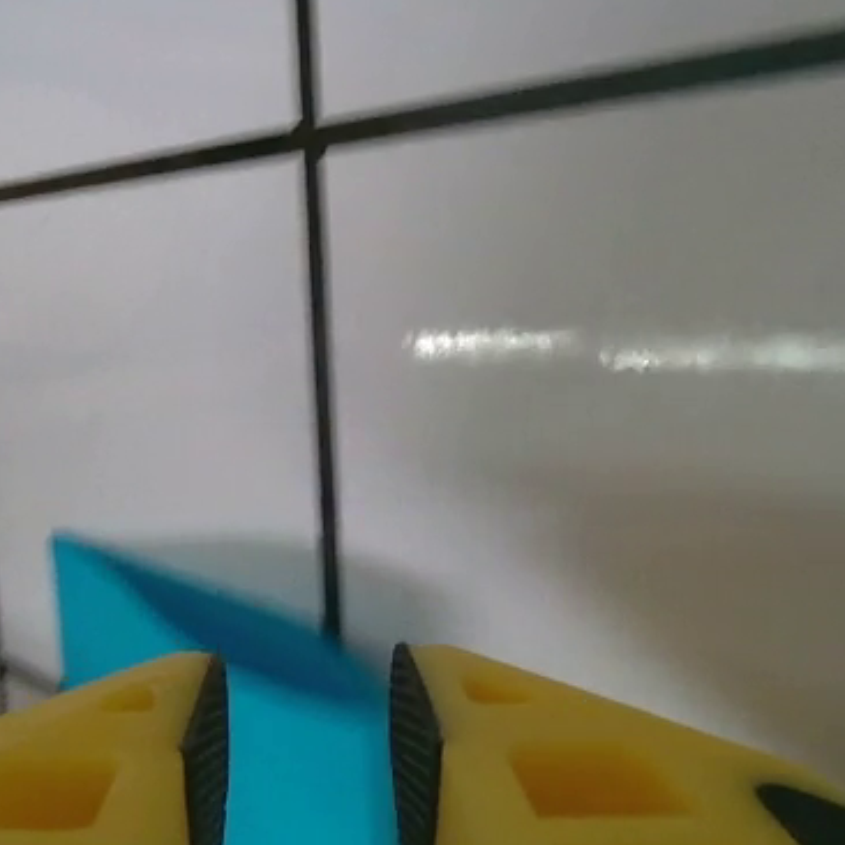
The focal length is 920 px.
[request] How far must I push the gripper forward so the fingertips line up with the teal paper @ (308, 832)? No need to be exact.
[reply] 0.02 m
